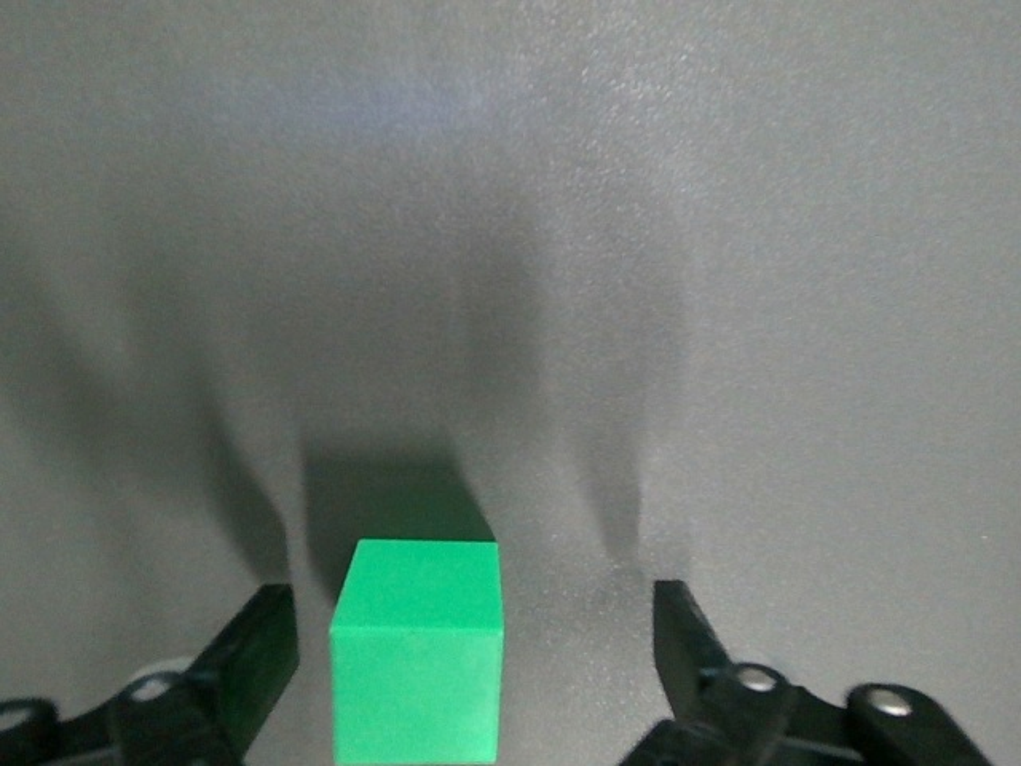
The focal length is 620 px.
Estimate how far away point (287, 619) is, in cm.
14.8
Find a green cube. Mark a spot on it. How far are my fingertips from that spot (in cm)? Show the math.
Where the fingertips would meet: at (476, 623), depth ~ 16.4 cm
Green cube: at (417, 631), depth ~ 12.1 cm
Ahead = object depth - fingertip depth = 12.1 - 16.4 = -4.3 cm
Right of the fingertips ~ -0.9 cm
Down from the fingertips ~ -1.5 cm
Straight-line distance = sqrt(ahead**2 + right**2 + down**2) = sqrt((-4.3)**2 + (-0.9)**2 + (-1.5)**2) = 4.6 cm
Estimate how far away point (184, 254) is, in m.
0.13
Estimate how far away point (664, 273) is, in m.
0.14
